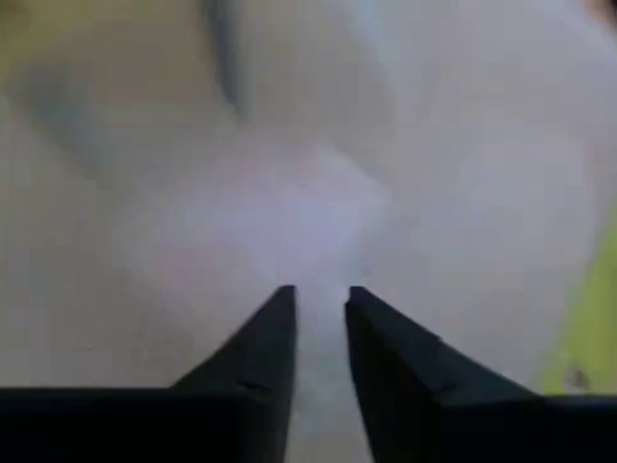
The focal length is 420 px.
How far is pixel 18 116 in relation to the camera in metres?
0.184

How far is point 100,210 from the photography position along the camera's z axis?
6.85 inches

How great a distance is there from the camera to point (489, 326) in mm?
183

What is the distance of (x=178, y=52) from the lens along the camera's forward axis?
0.212 metres

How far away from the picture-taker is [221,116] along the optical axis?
20.1 cm

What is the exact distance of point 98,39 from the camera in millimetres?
207

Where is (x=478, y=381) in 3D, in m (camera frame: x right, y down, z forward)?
(0.025, 0.022, 0.063)

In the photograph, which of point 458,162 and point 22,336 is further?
point 458,162

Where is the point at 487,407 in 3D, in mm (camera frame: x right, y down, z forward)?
(19, 18, 45)

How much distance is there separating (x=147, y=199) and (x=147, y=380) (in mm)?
76

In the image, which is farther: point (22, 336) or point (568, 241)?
point (568, 241)

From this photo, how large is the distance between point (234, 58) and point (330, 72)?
2.01 inches

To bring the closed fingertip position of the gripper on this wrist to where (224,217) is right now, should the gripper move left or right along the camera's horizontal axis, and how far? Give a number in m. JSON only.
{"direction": "left", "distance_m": 0.039}

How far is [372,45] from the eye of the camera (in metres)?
0.233

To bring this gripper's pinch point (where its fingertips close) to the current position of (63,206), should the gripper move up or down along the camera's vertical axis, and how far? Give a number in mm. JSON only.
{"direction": "up", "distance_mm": 30}

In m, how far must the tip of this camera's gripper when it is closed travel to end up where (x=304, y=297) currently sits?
0.066

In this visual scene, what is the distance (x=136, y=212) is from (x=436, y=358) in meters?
0.146

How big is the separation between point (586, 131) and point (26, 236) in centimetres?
28.0

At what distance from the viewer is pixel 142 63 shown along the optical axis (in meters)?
0.205

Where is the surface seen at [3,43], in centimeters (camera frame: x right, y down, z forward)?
(-15.4, -9.5, 19.7)

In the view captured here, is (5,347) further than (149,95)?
No

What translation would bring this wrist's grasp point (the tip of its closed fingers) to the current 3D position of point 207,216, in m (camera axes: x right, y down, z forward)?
(-0.046, -0.025, 0.071)

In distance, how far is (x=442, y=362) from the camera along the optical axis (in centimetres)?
6.8

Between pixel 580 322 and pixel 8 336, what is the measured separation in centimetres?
23.7

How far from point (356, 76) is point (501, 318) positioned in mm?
138
